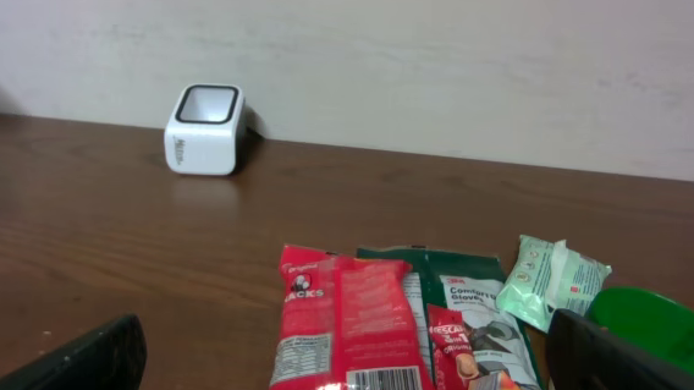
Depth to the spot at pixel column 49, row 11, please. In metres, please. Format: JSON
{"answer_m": 0.570}
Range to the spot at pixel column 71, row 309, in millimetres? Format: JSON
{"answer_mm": 309}
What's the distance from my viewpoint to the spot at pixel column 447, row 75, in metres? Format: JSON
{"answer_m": 0.555}
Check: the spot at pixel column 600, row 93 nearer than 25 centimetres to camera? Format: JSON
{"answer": false}
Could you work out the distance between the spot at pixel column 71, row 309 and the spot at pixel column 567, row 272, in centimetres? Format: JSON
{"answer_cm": 41.6}
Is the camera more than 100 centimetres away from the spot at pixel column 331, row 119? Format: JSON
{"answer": false}
